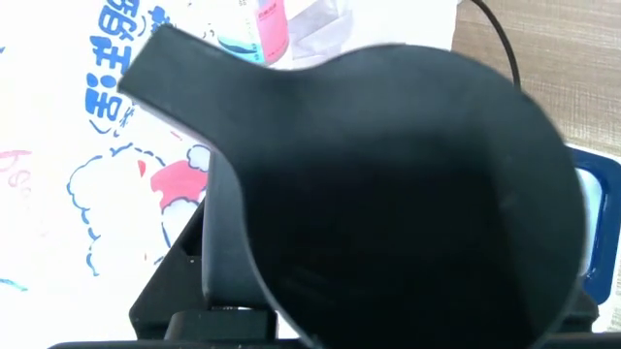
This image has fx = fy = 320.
the spot at (176, 187) depth estimate (inches) = 9.9
distance from camera to the spot at (169, 161) (inches) = 9.8
farther target (the spot at (505, 45), the spot at (35, 38)) = spot at (505, 45)
